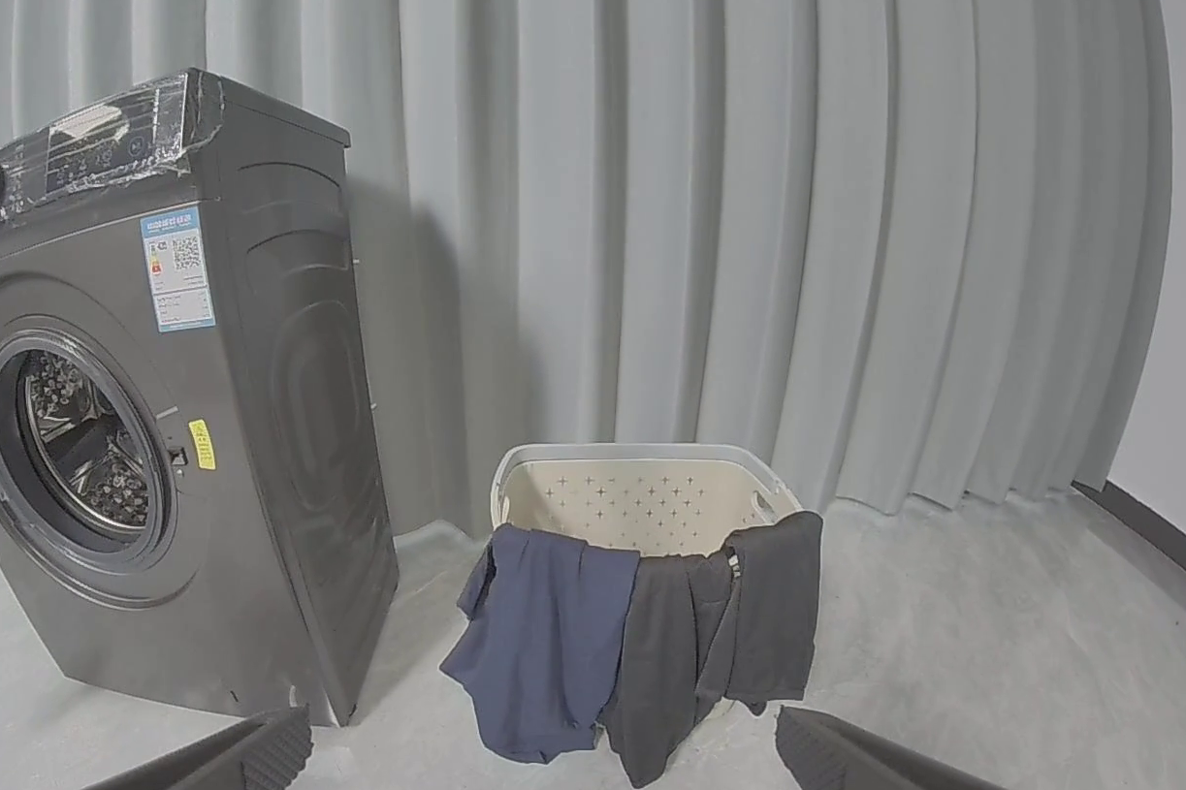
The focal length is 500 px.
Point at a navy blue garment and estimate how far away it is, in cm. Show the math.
Pixel: (538, 636)
Endpoints: (464, 631), (616, 667)
Size in pixels = sqrt((616 - 464)^2 + (667 - 631)^2) = 156 px
Real size ≈ 18.7 cm
Distance = focal length * real size / size in pixels = 500 * 18.7 / 156 = 59.9 cm
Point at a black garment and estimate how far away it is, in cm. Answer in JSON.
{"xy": [725, 629], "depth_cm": 54.5}
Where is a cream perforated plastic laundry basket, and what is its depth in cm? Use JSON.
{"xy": [647, 493], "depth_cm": 78.4}
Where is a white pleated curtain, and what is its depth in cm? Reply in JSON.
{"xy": [687, 106], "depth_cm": 75.4}
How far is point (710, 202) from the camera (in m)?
0.87
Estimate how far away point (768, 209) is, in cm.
85.5
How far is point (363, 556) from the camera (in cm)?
79.2
